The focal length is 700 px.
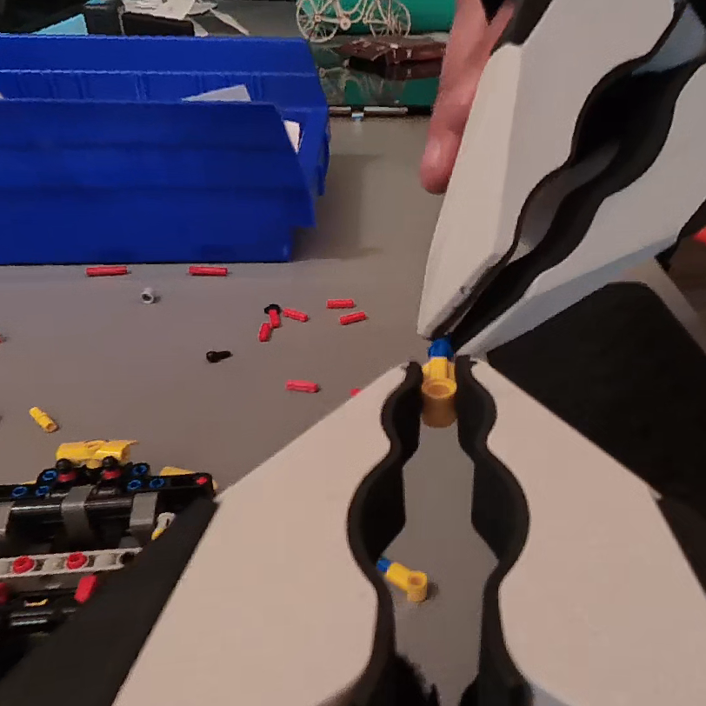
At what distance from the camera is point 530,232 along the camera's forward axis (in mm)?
192

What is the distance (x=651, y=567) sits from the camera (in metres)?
0.078

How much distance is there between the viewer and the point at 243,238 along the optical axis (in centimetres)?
47.8

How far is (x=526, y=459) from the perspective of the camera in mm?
100

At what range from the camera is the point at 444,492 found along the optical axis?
0.285 metres

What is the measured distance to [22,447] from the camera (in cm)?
33.0

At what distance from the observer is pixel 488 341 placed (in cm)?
16.5
